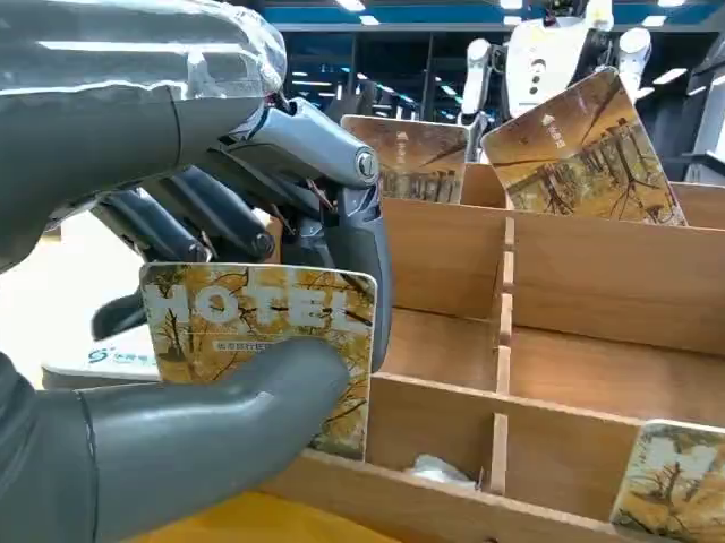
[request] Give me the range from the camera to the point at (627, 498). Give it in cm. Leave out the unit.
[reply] 10
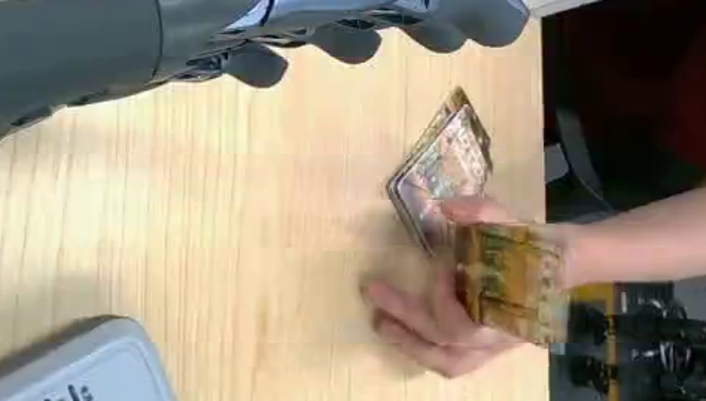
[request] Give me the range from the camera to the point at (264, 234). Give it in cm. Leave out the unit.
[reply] 28
